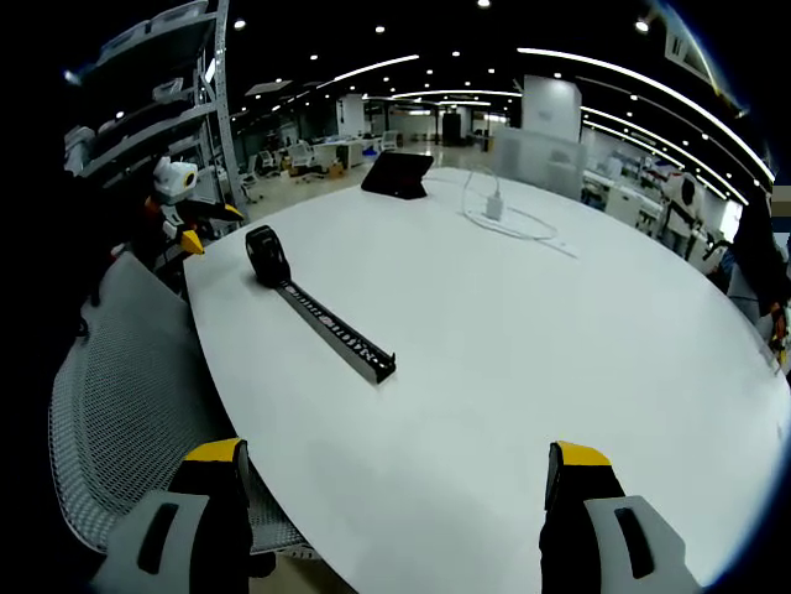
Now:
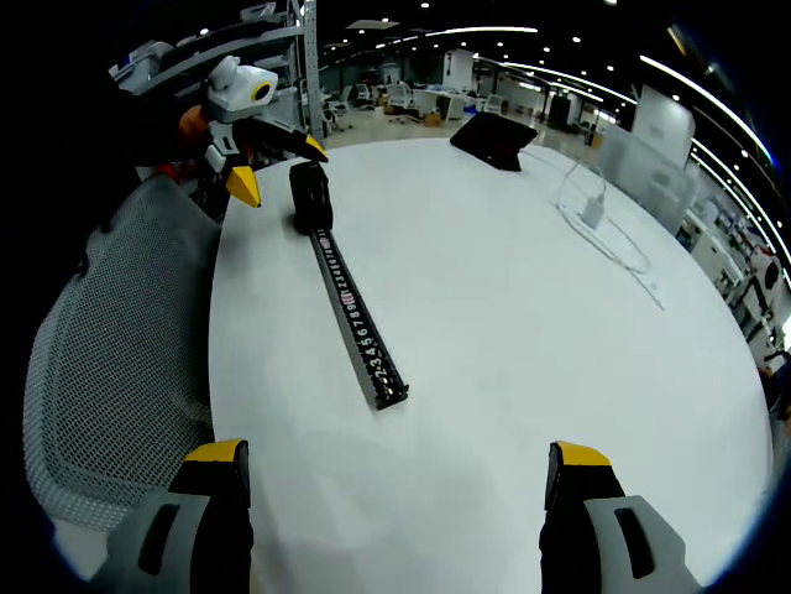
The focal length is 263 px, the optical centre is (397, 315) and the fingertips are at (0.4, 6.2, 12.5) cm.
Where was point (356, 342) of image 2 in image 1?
[345, 345]
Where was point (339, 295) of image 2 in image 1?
[318, 319]
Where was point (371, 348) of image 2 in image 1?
[357, 344]
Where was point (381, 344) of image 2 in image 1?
[363, 339]
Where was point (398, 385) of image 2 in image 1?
[386, 358]
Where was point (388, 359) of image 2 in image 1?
[373, 346]
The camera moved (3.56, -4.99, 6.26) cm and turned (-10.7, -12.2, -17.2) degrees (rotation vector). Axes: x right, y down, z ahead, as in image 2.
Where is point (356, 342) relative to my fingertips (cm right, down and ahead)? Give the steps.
Same point in image 1: (345, 345)
Lens distortion: small
With the camera's turn undone = (345, 345) rotated by (10.7, 12.2, 17.2) degrees = (402, 288)
Disparity in y = 288 − 342 = -54 px
Pixels from centre = 288 − 315 = -27 px
Depth = (focal length × move down − pixels from centre × move ahead) ÷ disparity = (263 × (-4.99) − (-27) × 6.26) ÷ (-54) = (-1312.37 − (-169.02)) ÷ (-54) = -1143.35 ÷ (-54) = 21.2 cm
Right of the camera = (x − centre x) × depth ÷ focal length = (356 − 397) × 21.2 ÷ 263 = -3.3 cm
Down from the camera = (y − centre y) × depth ÷ focal length = (342 − 315) × 21.2 ÷ 263 = 2.2 cm
From the fingertips = (right, down, depth) − fingertips = (-3.3, 2.2, 21.2) − (0.4, 6.2, 12.5) = (-3.7, -4.0, 8.7) cm
Between the fingers? no
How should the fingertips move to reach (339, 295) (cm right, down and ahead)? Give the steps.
Same point in image 1: (318, 319)
Lens distortion: small
With the camera's turn undone = (318, 319) rotated by (10.7, 12.2, 17.2) degrees = (384, 256)
Disparity in x = 384 − 339 = 45 px
Pixels from centre = 384 − 397 = -13 px
Depth = (focal length × move right − pixels from centre × move ahead) ÷ disparity = (263 × 3.56 − (-13) × 6.26) ÷ 45 = (936.28 − (-81.38)) ÷ 45 = 1017.66 ÷ 45 = 22.6 cm
Right of the camera = (x − centre x) × depth ÷ focal length = (339 − 397) × 22.6 ÷ 263 = -5.0 cm
Down from the camera = (y − centre y) × depth ÷ focal length = (295 − 315) × 22.6 ÷ 263 = -1.7 cm
From the fingertips = (right, down, depth) − fingertips = (-5.0, -1.7, 22.6) − (0.4, 6.2, 12.5) = (-5.4, -7.9, 10.1) cm
Between the fingers? no
